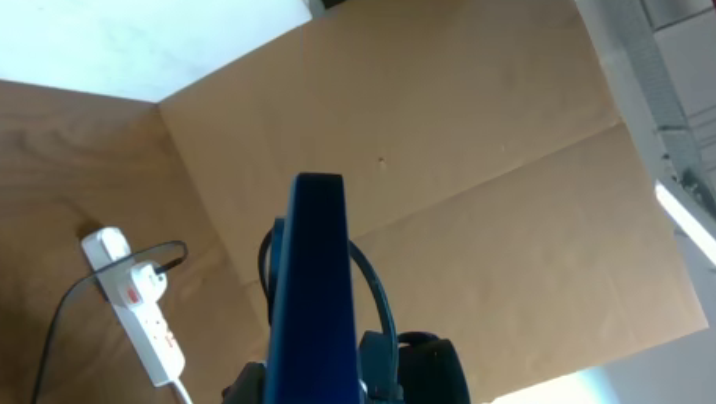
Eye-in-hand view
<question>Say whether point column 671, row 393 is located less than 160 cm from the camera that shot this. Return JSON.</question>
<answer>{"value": false}</answer>
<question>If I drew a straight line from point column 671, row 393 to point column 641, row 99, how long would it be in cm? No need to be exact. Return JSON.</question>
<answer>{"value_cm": 190}</answer>
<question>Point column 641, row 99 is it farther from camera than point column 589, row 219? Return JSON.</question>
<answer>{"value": true}</answer>
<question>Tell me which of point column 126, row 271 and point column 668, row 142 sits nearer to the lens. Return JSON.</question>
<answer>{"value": "point column 126, row 271"}</answer>
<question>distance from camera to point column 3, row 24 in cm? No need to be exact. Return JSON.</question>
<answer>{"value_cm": 46}</answer>
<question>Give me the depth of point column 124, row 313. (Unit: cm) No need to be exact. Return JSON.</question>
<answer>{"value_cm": 59}</answer>
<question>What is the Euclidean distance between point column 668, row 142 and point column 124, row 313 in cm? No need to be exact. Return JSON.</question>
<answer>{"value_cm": 342}</answer>
